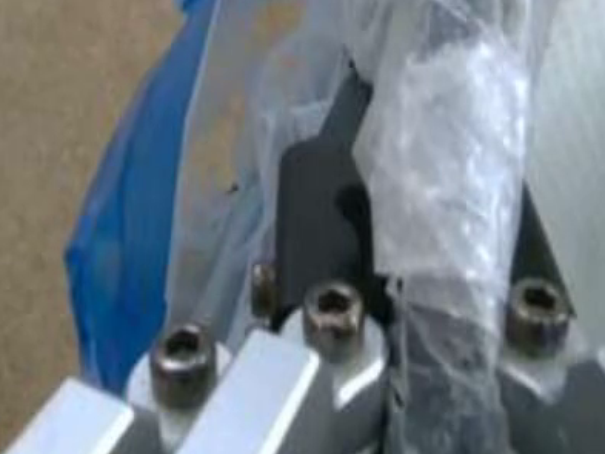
The direct distance between the surface at [30, 400] and the surface at [50, 334] works out to 30 millimeters.
The actual distance between the surface at [584, 125] and the surface at [40, 445] is close to 122 millimeters.
The estimated depth of the surface at [6, 180] from the camera is 467 millimeters.
In this photo, of the surface at [30, 400] and the surface at [313, 345], the one closer to the camera is the surface at [313, 345].
From the viewpoint, the surface at [584, 125] is farther than the surface at [40, 445] by approximately 75 millimeters.
The scene depth at the surface at [50, 334] is 447 millimeters.
From the viewpoint of this photo, the surface at [401, 382] is 100 millimeters away.
